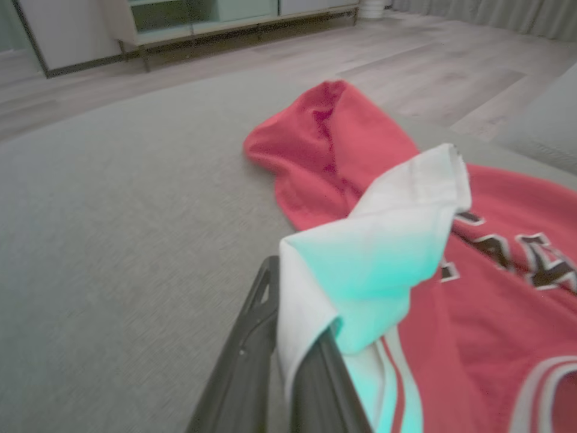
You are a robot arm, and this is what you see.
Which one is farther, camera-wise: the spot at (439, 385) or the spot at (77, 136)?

The spot at (77, 136) is more distant.

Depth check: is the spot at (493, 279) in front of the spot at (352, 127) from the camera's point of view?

Yep

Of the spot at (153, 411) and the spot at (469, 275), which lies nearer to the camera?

Going with the spot at (153, 411).

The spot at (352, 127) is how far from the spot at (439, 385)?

roughly 6.9 in

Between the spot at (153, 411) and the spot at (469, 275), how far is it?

I get 6.9 in.

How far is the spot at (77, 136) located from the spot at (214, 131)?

It comes to 6.5 in.

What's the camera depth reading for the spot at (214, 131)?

12.7 in, roughly.

